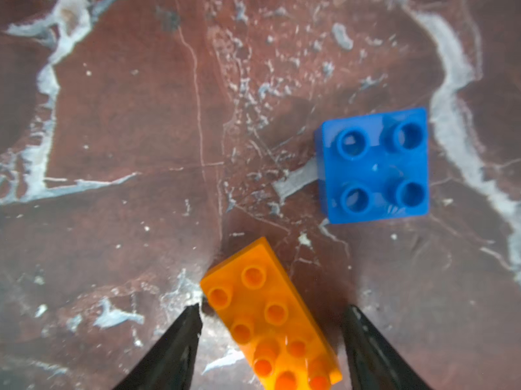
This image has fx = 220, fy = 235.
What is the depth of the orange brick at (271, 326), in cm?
8.7
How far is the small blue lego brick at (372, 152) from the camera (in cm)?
7.3
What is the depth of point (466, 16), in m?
0.086
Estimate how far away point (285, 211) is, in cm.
10.4
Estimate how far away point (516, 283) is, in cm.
9.7
